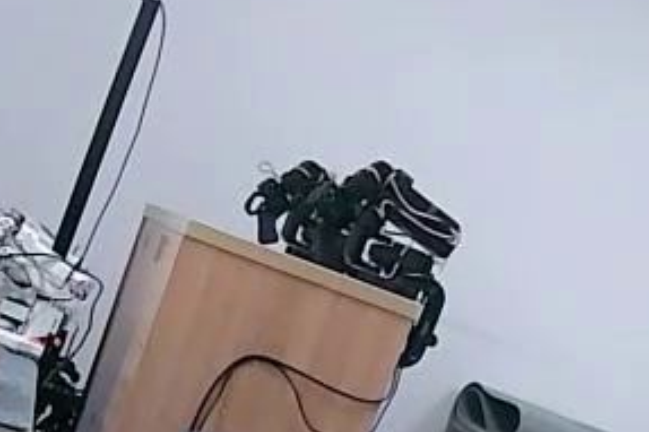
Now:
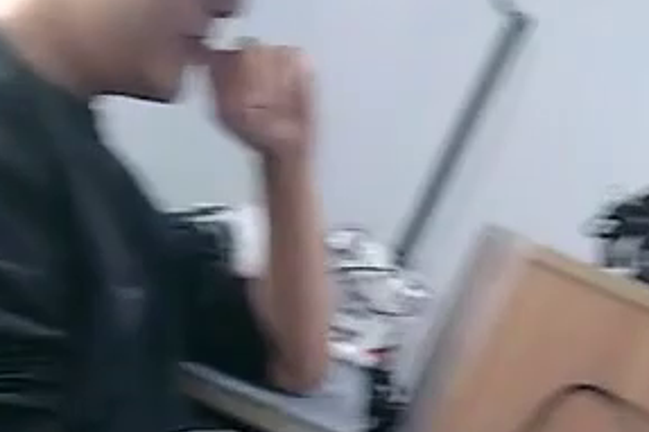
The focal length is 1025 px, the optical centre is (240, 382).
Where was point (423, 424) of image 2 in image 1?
[102, 408]
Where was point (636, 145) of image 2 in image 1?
[291, 130]
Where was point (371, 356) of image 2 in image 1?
[40, 343]
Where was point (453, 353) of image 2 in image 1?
[129, 337]
